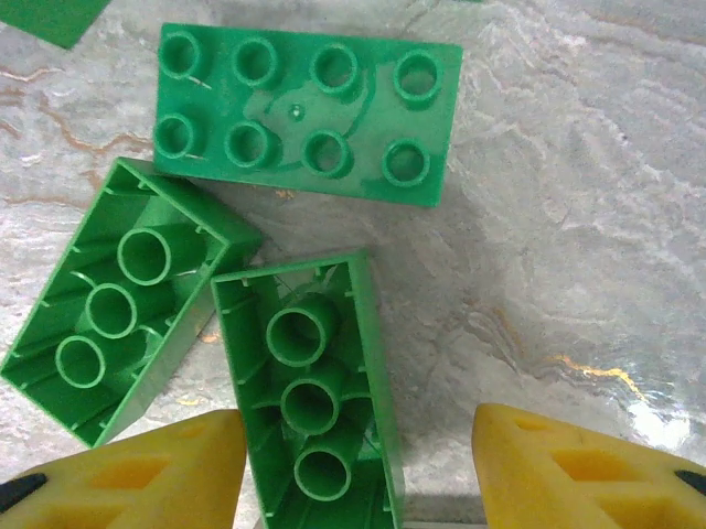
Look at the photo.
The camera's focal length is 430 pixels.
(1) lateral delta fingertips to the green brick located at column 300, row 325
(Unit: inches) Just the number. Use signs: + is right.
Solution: -0.5
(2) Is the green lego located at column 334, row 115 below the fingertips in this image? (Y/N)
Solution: N
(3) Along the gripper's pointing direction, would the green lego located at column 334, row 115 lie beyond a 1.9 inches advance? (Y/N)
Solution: N
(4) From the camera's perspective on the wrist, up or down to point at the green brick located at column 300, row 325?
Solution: up
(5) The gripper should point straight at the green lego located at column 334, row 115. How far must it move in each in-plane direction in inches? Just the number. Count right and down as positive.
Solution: [-0.2, -2.4]
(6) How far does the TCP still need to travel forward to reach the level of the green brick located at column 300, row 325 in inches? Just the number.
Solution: 0.7
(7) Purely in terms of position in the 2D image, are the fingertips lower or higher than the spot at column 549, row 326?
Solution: lower
